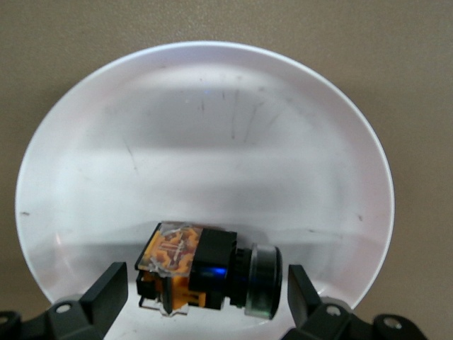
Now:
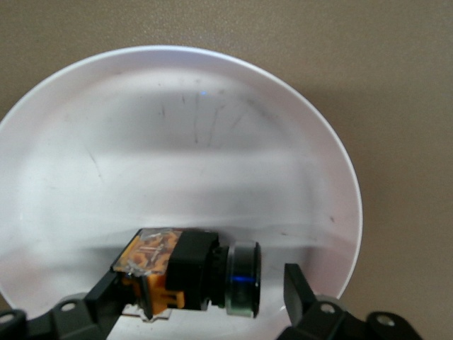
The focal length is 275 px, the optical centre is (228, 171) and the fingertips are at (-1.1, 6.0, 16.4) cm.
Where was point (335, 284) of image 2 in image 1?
[359, 283]
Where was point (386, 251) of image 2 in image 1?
[409, 251]
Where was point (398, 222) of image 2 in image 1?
[424, 222]
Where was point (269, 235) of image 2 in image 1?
[296, 232]
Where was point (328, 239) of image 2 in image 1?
[355, 237]
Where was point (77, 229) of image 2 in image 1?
[109, 220]
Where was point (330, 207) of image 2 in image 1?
[359, 206]
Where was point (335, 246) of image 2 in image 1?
[361, 245]
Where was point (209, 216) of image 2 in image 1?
[240, 212]
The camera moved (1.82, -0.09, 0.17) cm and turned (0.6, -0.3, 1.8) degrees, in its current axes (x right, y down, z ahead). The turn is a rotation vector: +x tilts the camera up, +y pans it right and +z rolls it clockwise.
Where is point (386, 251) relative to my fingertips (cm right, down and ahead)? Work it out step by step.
Match in image 1: (409, 251)
Lens distortion: small
Without the rotation = (409, 251) rotated by (-0.6, 0.3, -1.8) degrees = (414, 249)
Parallax in x = 414 - 386 = 28 px
Pixels from centre = 414 - 228 = 186 px
Depth = (focal length * move right - pixels from centre * move ahead) / parallax = (275 * 1.82 - 186 * 0.17) / 28 = (500.5 - 31.62) / 28 = 468.88 / 28 = 16.7 cm
Right of the camera = (x - centre x) * depth / focal length = (386 - 228) * 16.7 / 275 = 9.6 cm
Down from the camera = (y - centre y) * depth / focal length = (251 - 171) * 16.7 / 275 = 4.9 cm
From the fingertips = (right, down, depth) - fingertips = (9.6, 4.9, 16.7) - (-1.1, 6.0, 16.4) = (10.7, -1.1, 0.3) cm
Between the fingers? no
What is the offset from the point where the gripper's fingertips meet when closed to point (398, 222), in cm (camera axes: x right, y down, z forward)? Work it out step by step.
Match in image 1: (424, 222)
Lens distortion: small
Without the rotation = (424, 222) rotated by (-0.6, 0.3, -1.8) degrees = (428, 219)
Parallax in x = 428 - 398 = 30 px
Pixels from centre = 428 - 228 = 200 px
Depth = (focal length * move right - pixels from centre * move ahead) / parallax = (275 * 1.82 - 200 * 0.17) / 30 = (500.5 - 34) / 30 = 466.5 / 30 = 15.6 cm
Right of the camera = (x - centre x) * depth / focal length = (398 - 228) * 15.6 / 275 = 9.6 cm
Down from the camera = (y - centre y) * depth / focal length = (222 - 171) * 15.6 / 275 = 2.9 cm
From the fingertips = (right, down, depth) - fingertips = (9.6, 2.9, 15.6) - (-1.1, 6.0, 16.4) = (10.7, -3.1, -0.8) cm
Between the fingers? no
